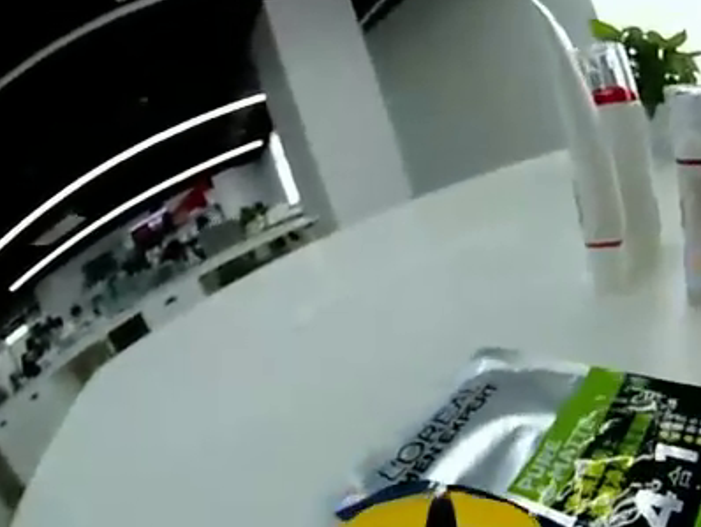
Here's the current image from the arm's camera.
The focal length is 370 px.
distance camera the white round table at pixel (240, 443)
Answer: Looking through the camera, the white round table at pixel (240, 443) is about 20 cm away.
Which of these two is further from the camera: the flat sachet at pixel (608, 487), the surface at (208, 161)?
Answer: Comparing the flat sachet at pixel (608, 487) with the surface at (208, 161), the object at greater depth is the surface at (208, 161).
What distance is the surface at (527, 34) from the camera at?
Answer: The distance from the camera to the surface at (527, 34) comes out to 219 cm.
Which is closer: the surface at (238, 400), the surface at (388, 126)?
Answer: Looking at the surface at (238, 400) and the surface at (388, 126), the camera sits closer to the surface at (238, 400).
